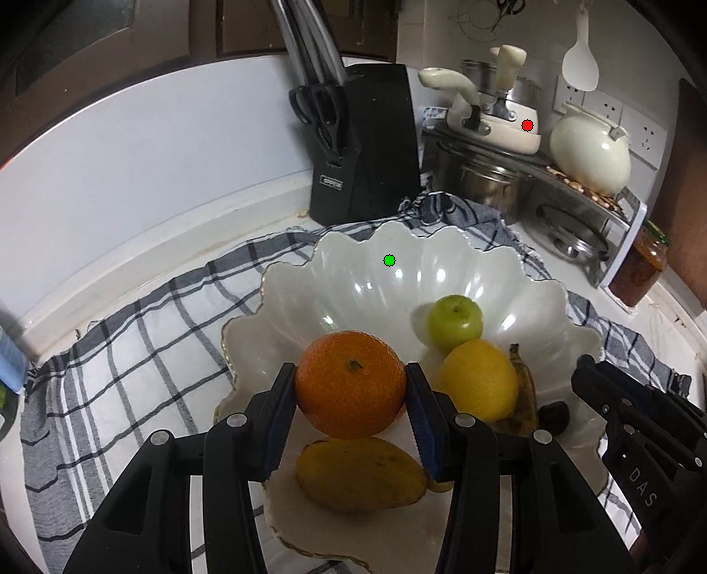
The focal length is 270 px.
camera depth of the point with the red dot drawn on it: 297mm.
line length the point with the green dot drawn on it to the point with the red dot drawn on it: 347mm.
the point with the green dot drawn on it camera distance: 251mm.
